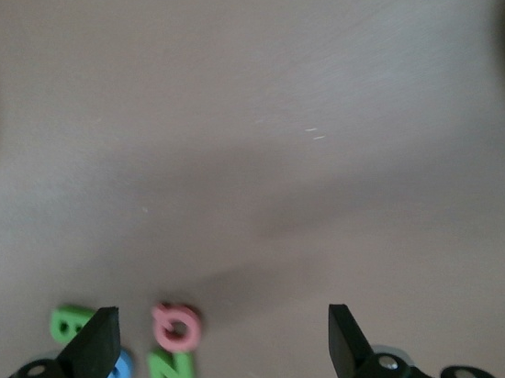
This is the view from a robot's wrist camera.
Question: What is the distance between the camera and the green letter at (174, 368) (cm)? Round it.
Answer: 26 centimeters

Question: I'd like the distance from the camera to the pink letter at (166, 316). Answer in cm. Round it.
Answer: 26 centimeters

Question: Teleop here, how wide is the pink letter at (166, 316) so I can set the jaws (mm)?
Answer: 35 millimeters

